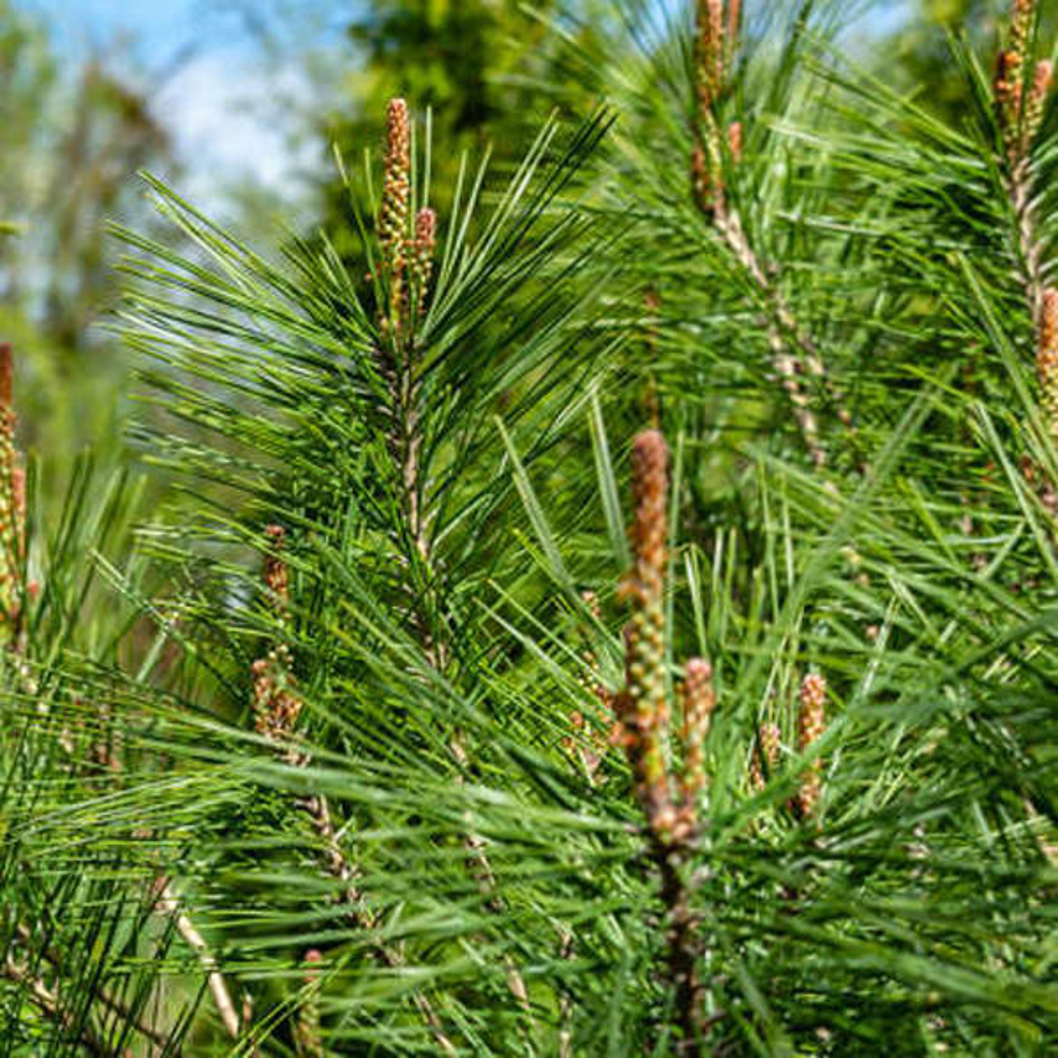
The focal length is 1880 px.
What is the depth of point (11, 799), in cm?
89.2
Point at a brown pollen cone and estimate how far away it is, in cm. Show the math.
Pixel: (648, 635)
Endpoints: (648, 431), (658, 836)
Span in the image = √((658 − 648)² + (836 − 431)²) = 405 px
True span ≈ 12.7 cm
Distance from the camera = focal length × true span / span in the image = 1880 × 12.7 / 405 = 59.0 cm
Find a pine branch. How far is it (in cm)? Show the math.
Pixel: (316, 806)
Endpoints: (268, 531), (443, 1050)
Span in the image = √((443 − 268)² + (1050 − 531)²) = 548 px
True span ≈ 25.0 cm
Distance from the camera = focal length × true span / span in the image = 1880 × 25.0 / 548 = 85.8 cm
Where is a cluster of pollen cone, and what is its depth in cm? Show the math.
Pixel: (695, 688)
Endpoints: (635, 438), (692, 836)
Span in the image = √((692 − 635)² + (836 − 438)²) = 402 px
True span ≈ 12.8 cm
Distance from the camera = focal length × true span / span in the image = 1880 × 12.8 / 402 = 59.9 cm
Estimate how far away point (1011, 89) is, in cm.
107.5
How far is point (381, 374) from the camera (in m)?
0.874
